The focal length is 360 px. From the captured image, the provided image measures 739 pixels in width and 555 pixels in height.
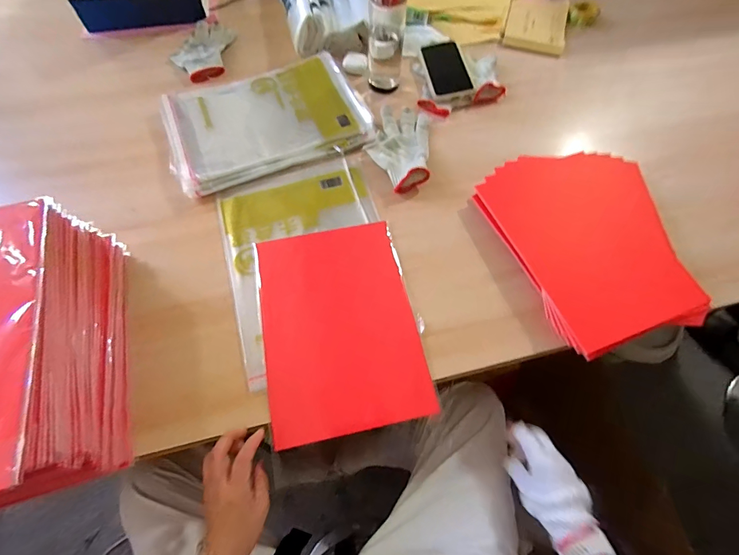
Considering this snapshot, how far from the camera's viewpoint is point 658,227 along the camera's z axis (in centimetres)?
55.2

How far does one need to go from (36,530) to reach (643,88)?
1.904 metres

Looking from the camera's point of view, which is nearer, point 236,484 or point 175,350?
point 236,484

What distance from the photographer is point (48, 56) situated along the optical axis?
0.743m

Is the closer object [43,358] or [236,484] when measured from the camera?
[43,358]

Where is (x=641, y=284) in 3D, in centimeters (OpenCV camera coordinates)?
(40.0, 1.0, 52.4)

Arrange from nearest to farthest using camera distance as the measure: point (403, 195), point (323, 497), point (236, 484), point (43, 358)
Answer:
point (43, 358) → point (236, 484) → point (403, 195) → point (323, 497)

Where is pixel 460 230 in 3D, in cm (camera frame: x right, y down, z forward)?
(14.5, -7.5, 57.0)

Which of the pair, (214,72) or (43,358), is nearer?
(43,358)

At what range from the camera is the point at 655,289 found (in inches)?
20.24

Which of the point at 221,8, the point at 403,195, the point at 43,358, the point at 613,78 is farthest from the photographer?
the point at 221,8

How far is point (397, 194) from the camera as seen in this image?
60.8cm

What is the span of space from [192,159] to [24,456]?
0.460 m

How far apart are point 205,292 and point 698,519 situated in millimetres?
1679

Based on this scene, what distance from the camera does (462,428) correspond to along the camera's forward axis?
554 millimetres

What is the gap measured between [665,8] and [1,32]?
1.533 metres

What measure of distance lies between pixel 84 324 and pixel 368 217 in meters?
0.399

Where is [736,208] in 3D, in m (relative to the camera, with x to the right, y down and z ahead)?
(0.636, -0.120, 0.619)

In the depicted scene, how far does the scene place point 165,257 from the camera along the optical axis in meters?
0.550

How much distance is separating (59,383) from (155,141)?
0.447m

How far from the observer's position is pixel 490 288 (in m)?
0.525

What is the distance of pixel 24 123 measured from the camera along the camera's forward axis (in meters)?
0.664

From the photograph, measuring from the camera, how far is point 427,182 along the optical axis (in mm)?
613
